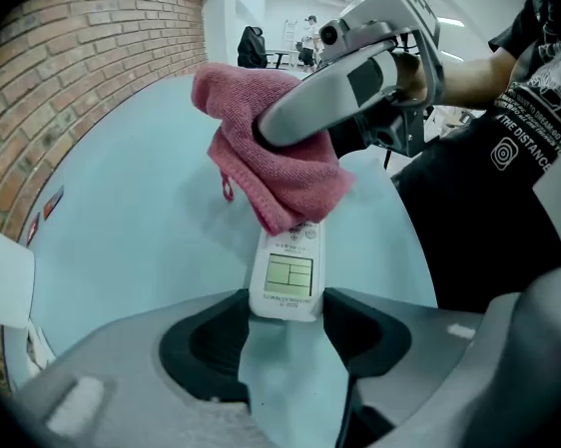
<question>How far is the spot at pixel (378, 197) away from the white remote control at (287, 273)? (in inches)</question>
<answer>~6.2 in</answer>
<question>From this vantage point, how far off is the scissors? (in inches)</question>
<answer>scissors not visible</answer>
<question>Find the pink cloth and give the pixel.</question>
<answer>(271, 155)</answer>
